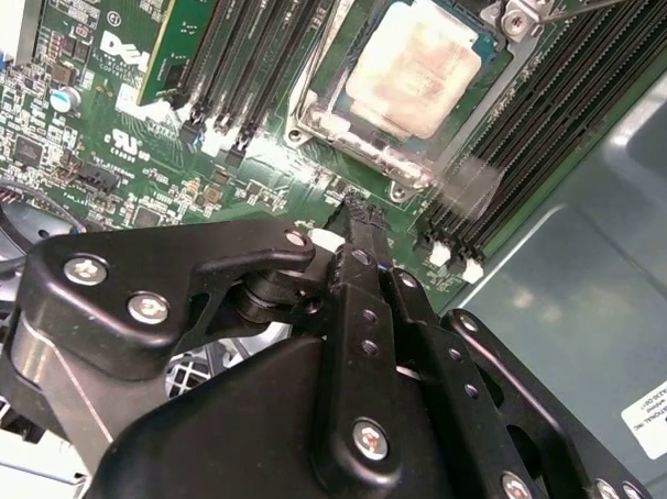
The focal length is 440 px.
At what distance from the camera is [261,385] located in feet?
0.230

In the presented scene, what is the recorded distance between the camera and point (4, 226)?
0.210 metres

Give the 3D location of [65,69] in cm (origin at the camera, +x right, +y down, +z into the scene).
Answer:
(-10.7, -7.2, 17.2)

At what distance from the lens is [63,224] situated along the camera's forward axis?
0.226m

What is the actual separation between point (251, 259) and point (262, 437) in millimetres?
44

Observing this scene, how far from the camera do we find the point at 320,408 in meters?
0.068

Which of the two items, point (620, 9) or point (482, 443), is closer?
point (482, 443)

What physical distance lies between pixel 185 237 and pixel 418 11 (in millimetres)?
127

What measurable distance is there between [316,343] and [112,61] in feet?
0.511

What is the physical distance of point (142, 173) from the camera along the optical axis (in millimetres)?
201

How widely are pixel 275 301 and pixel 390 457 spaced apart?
0.181 ft

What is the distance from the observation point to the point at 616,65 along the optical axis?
0.177 meters

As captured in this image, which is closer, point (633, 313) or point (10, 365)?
point (10, 365)

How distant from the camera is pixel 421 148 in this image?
0.627 feet

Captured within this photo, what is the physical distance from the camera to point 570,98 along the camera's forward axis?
0.183 meters

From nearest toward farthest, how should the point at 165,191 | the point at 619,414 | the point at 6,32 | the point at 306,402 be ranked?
the point at 306,402 → the point at 619,414 → the point at 6,32 → the point at 165,191

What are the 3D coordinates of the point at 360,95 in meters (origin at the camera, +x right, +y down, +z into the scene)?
(0.011, -0.062, 0.175)

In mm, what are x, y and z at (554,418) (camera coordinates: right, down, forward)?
(49, 37, 96)

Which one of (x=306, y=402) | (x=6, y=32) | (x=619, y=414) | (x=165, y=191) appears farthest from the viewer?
(x=165, y=191)

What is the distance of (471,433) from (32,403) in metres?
0.075

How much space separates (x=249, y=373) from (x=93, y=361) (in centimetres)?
2.4

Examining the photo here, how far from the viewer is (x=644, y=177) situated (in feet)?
0.559

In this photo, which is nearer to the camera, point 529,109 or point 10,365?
point 10,365
